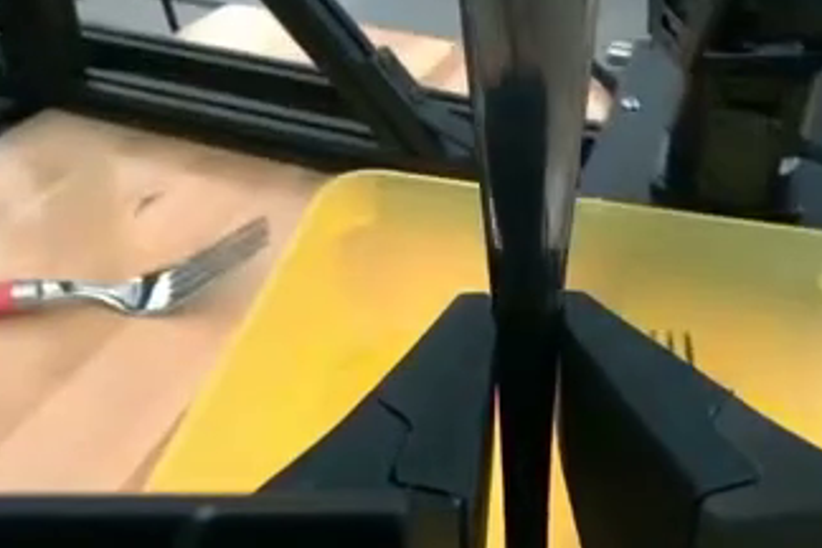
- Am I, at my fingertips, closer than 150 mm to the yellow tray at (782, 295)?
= no
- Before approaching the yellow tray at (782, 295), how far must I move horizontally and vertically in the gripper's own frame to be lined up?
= right: 104 mm, down: 82 mm
